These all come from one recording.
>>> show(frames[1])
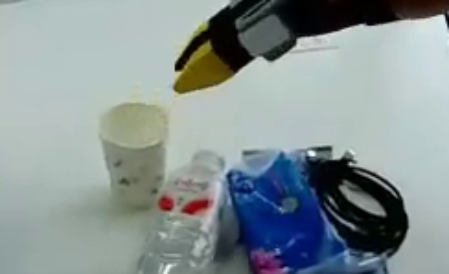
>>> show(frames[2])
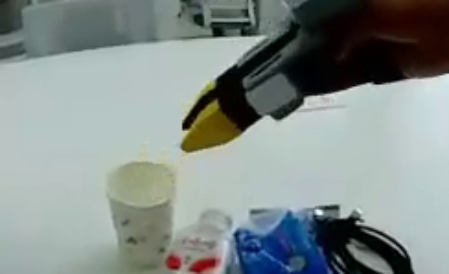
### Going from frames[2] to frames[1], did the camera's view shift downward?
Yes.

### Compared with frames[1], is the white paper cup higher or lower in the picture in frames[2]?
Lower.

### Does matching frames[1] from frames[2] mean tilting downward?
Yes.

